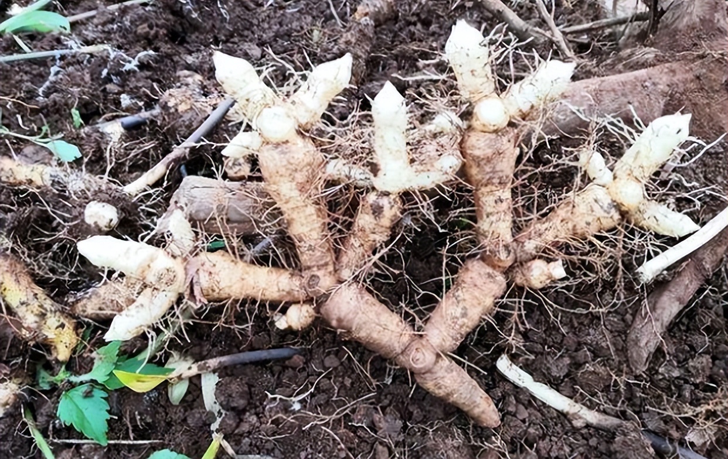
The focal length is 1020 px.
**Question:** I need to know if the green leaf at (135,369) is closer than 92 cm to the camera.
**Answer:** Yep

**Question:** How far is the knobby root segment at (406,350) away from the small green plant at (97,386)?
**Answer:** Around 154 mm, point to point.

